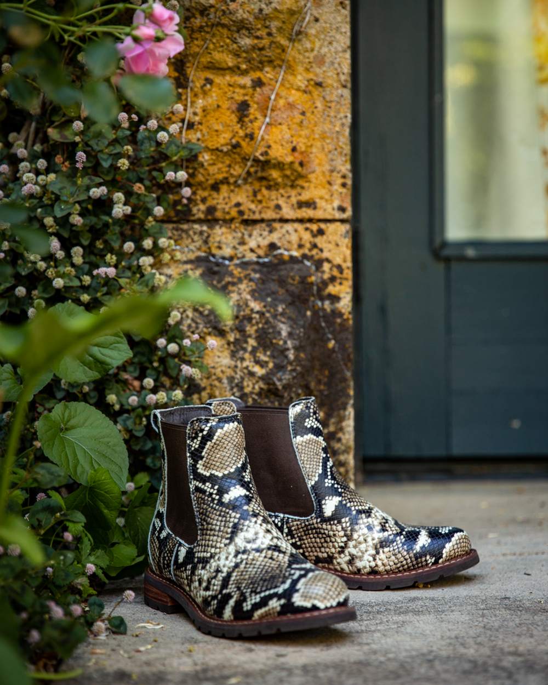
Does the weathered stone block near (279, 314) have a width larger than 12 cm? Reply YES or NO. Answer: YES
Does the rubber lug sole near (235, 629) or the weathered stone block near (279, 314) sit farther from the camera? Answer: The weathered stone block
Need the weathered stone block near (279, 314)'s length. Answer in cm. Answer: 40.1 cm
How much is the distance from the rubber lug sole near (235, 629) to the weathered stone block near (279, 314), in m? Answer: 0.550 m
